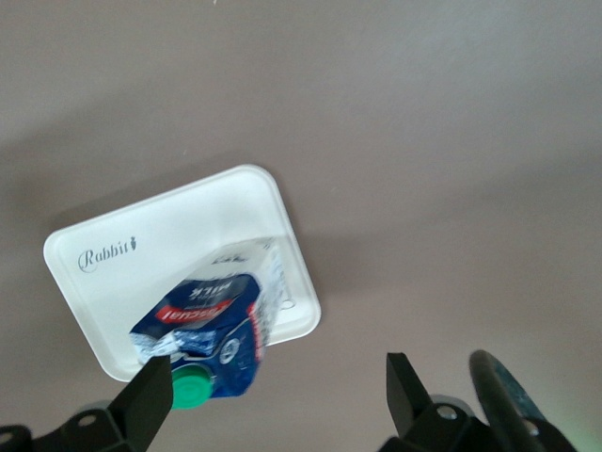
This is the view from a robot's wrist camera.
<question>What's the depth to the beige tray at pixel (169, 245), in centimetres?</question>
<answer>About 43.6 centimetres</answer>
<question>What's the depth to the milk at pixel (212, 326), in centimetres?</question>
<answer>About 24.4 centimetres</answer>
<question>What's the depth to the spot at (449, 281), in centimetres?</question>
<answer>About 42.9 centimetres</answer>
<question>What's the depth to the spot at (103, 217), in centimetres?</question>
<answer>About 43.5 centimetres</answer>
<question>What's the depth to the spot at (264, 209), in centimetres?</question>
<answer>About 41.5 centimetres</answer>
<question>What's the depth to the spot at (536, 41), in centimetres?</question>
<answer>About 35.8 centimetres</answer>
